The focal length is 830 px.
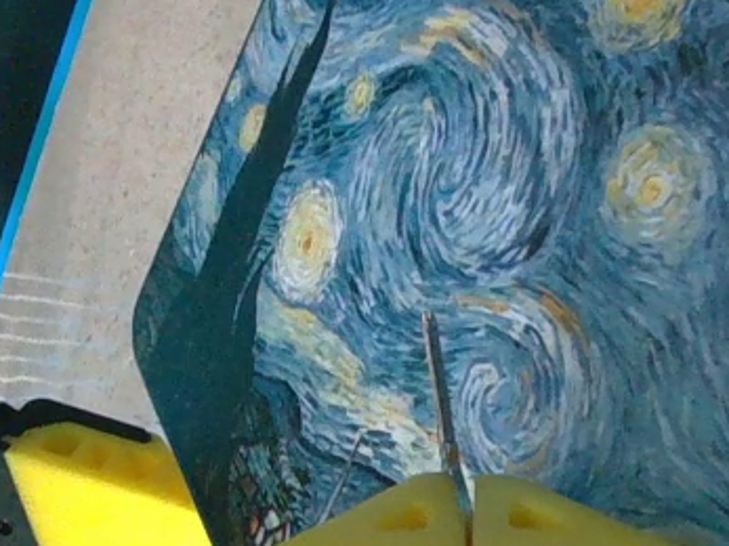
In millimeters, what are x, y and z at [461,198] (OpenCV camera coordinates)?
(14, -11, 121)

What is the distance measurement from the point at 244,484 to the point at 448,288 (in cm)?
6.3

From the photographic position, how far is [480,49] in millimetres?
122

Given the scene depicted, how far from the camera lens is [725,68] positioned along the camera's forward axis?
0.282ft

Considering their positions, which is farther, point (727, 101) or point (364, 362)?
point (364, 362)

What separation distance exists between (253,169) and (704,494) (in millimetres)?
121

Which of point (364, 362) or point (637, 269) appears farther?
point (364, 362)

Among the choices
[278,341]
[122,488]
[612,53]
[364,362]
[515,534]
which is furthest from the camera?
[122,488]

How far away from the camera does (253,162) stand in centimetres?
17.8

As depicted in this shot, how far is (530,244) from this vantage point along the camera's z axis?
10.8cm

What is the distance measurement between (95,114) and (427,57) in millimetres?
442

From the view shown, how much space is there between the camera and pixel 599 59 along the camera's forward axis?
0.10 m

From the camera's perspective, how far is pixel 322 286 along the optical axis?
148 mm

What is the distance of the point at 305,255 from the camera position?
0.15 meters

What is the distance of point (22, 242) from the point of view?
0.61m

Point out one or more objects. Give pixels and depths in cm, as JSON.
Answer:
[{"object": "key", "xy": [442, 406], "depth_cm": 11.7}]

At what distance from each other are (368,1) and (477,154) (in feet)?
0.16

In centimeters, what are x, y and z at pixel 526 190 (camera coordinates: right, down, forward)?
(2.2, -1.1, 11.0)
